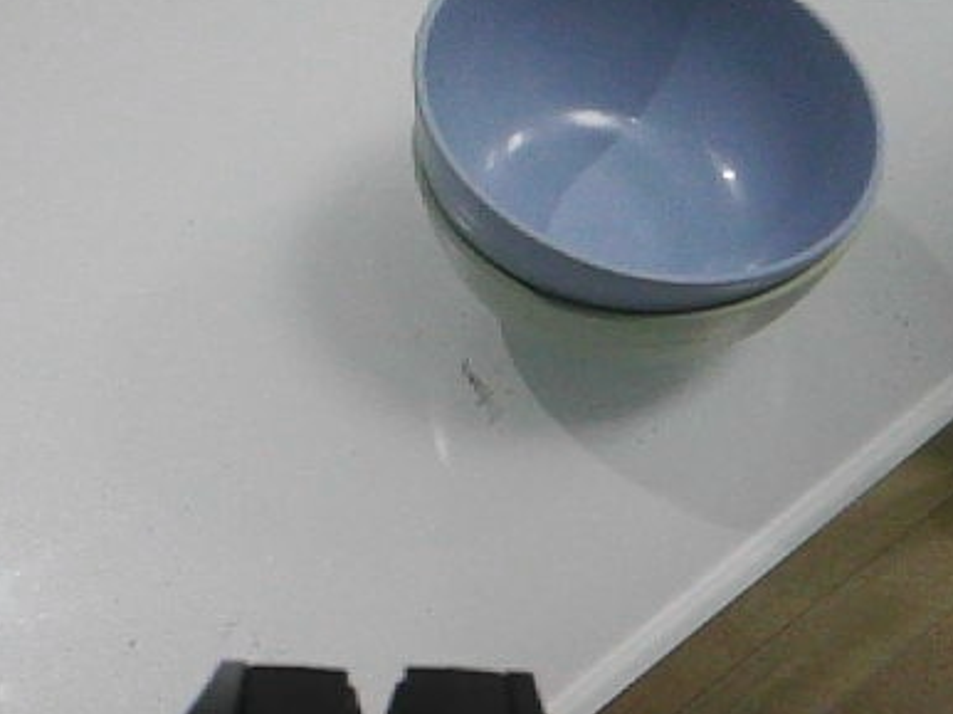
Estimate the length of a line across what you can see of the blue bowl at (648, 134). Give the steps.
Physical span ≈ 12.8 cm
Opposite edges: (418, 127), (880, 127)
Apparent span = 880 − 418 = 462 px
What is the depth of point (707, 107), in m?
0.391
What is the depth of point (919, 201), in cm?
40.2
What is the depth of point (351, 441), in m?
0.372
